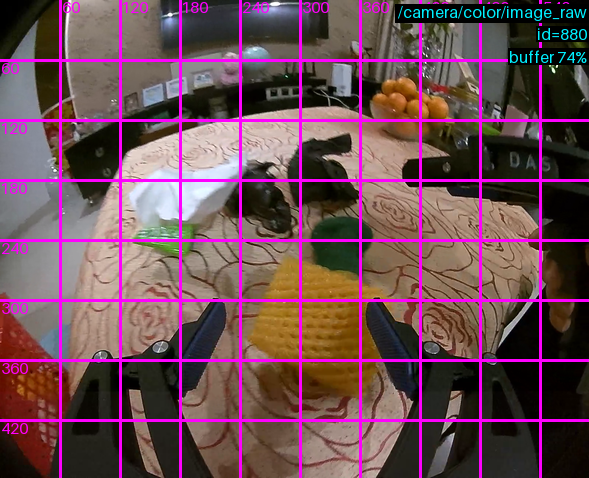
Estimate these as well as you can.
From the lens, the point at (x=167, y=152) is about 16 inches away.
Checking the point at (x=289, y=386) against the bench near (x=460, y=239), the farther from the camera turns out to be the bench near (x=460, y=239).
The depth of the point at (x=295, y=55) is 53 inches.
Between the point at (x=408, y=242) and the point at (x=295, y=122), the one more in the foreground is the point at (x=408, y=242).
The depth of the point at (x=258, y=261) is 7 inches.
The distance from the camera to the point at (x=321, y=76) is 61 inches.
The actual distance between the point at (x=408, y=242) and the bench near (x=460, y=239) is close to 3 inches.
